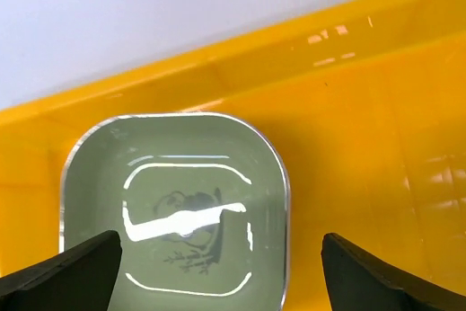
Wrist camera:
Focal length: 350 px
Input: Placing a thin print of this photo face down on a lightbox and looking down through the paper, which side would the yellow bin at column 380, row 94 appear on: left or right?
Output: left
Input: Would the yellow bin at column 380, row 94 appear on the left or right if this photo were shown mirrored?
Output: left
